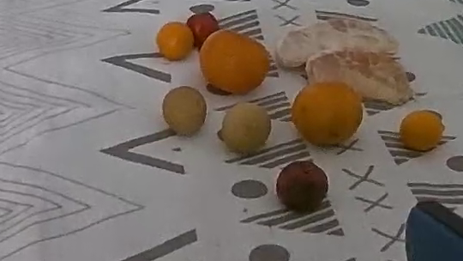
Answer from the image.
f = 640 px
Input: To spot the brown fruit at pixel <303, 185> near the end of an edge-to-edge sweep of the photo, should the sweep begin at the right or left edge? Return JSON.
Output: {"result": "left"}
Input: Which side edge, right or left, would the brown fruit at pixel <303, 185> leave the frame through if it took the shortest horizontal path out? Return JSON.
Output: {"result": "right"}
